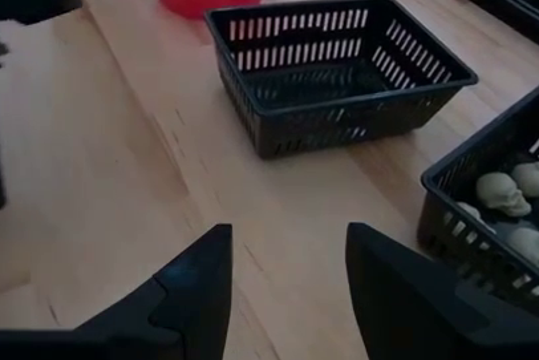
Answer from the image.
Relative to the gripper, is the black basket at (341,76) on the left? no
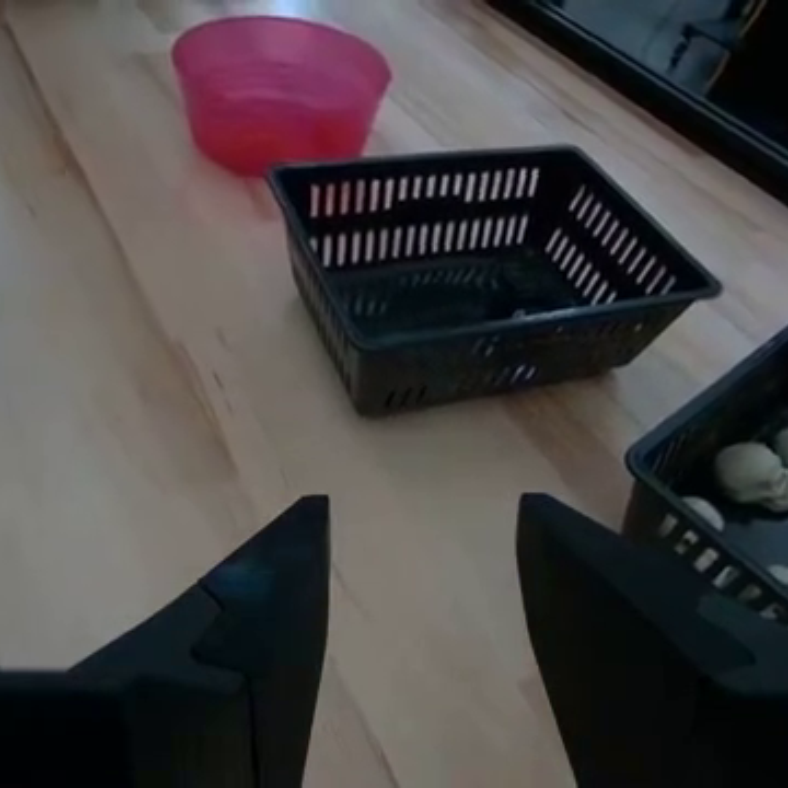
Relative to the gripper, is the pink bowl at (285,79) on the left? yes
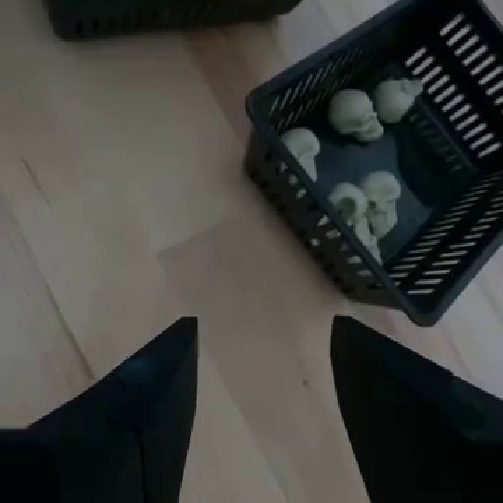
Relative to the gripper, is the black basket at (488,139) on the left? no
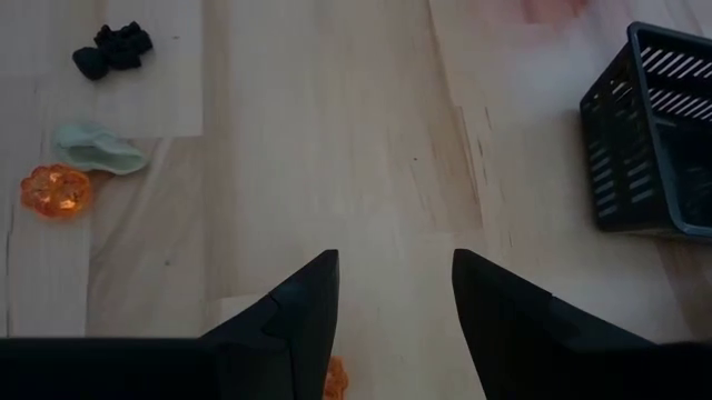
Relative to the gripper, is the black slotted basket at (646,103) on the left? no
